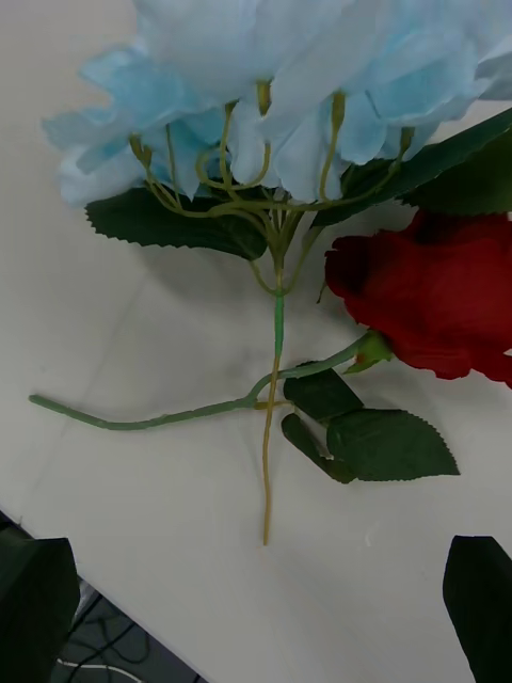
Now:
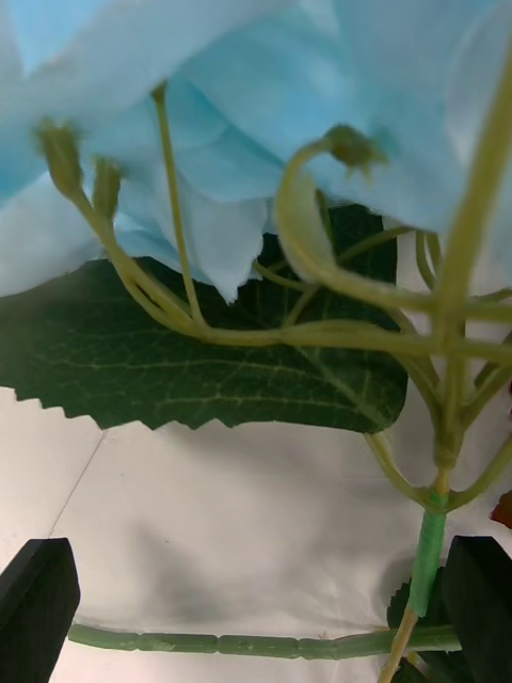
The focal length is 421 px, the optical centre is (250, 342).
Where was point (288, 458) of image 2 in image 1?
[232, 310]
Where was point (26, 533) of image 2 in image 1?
[85, 368]
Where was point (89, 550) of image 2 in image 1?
[123, 375]
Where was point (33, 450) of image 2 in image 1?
[91, 316]
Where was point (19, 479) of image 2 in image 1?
[82, 334]
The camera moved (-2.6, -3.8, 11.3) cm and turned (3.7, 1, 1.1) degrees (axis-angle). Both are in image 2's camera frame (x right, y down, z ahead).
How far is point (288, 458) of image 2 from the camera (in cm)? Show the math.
Same point in image 1: (232, 310)
Lens distortion: small
Corrected for the turn = (232, 310) rotated by (-3.7, -1, -1.1) degrees = (224, 338)
Parallax in y = 338 - 458 = -120 px
Pixels from centre = 338 - 342 = -4 px
Depth = (focal length * move down - pixels from centre * move ahead) / parallax = (421 * (-3.8) - (-4) * 11.3) / (-120) = (-1599.8 - (-45.2)) / (-120) = -1554.6 / (-120) = 13.0 cm
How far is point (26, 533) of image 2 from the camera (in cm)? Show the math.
Same point in image 1: (85, 368)
Lens distortion: small
Corrected for the turn = (85, 368) rotated by (-3.7, -1, -1.1) degrees = (76, 399)
Parallax in y = 399 - 533 = -134 px
Pixels from centre = 399 - 342 = 57 px
Depth = (focal length * move down - pixels from centre * move ahead) / parallax = (421 * (-3.8) - 57 * 11.3) / (-134) = (-1599.8 - 644.1) / (-134) = -2243.9 / (-134) = 16.7 cm
